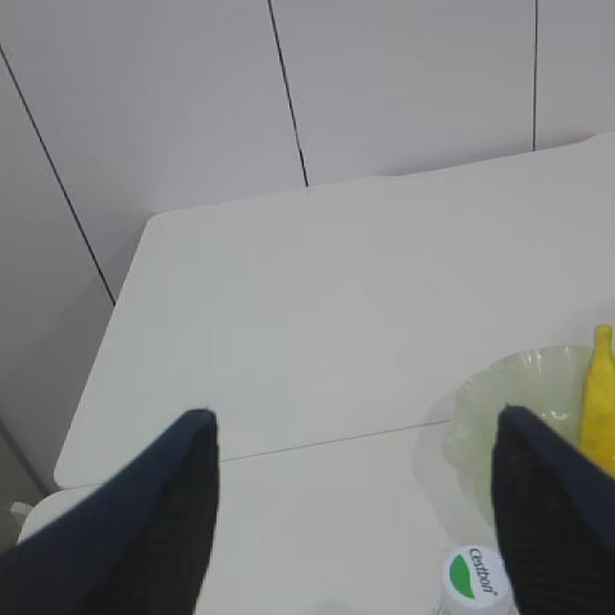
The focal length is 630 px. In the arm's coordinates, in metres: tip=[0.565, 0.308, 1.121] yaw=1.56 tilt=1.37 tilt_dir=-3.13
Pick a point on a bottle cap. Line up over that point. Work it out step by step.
Bottle cap: at (477, 583)
Going straight down, the gripper lands: below the image
Gap right in the image ≈ 0.038 m
Gap up in the image ≈ 0.082 m
Image right, in the arm's axes = (cos(yaw), sin(yaw)) = (cos(1.56), sin(1.56)) = (0.011, 1.000)
Image up, in the arm's axes = (-sin(yaw), cos(yaw)) = (-1.000, 0.011)
Move = gap right × image right + gap up × image up = 0.038 × (0.011, 1.000) + 0.082 × (-1.000, 0.011) = (-0.082, 0.039) m
Goal = tip + move = (0.565, 0.308) + (-0.082, 0.039) = (0.483, 0.347) m
Distance to move = √((-0.082)² + 0.039²) = 0.091 m
Already lined up (within 0.02 m)? 0.091 ≥ 0.02, so no
